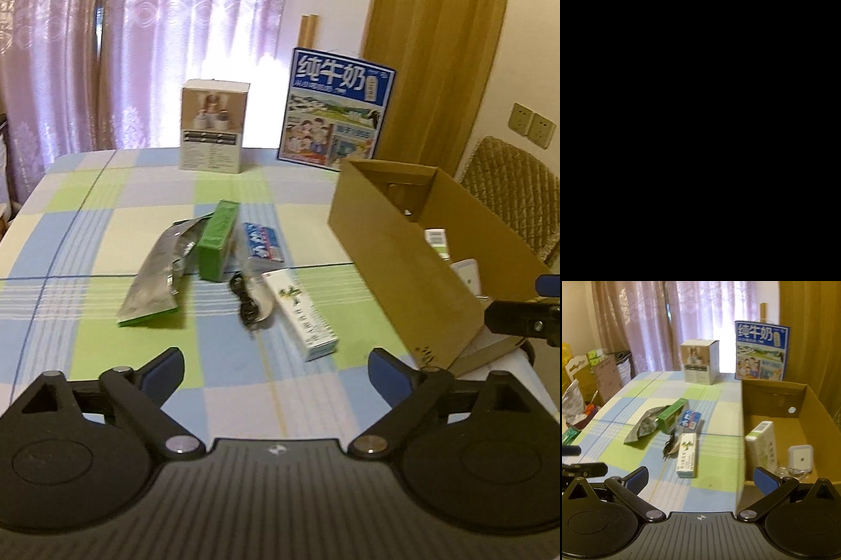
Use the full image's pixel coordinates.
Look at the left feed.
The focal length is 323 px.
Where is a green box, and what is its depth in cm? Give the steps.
Pixel: (219, 241)
Opposite edges: (200, 237), (229, 243)
Size in the image = sqrt((229 - 200)**2 + (243 - 237)**2) = 30 px
Physical size ~ 3.8 cm
Depth = focal length * physical size / size in the image = 323 * 3.8 / 30 = 40.9 cm
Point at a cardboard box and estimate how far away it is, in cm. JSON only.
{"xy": [395, 263], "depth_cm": 38.4}
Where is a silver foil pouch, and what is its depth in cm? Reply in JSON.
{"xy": [154, 276], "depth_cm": 34.6}
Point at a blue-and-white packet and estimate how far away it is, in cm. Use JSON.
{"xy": [263, 243], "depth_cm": 43.6}
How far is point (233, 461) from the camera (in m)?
0.055
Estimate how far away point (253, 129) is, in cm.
142.5
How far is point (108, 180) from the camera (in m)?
0.581
